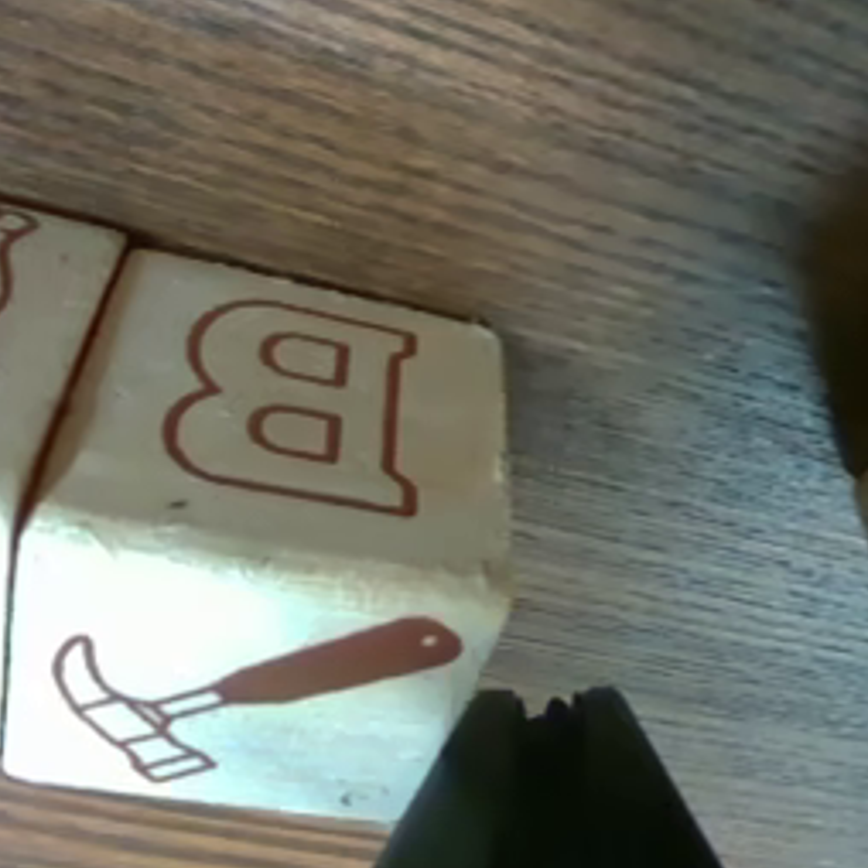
**Question:** How broad is the B-and-hammer cube at (264, 541)?
[a] 15 mm
[b] 4 mm
[c] 30 mm
[d] 8 mm
**Answer:** c

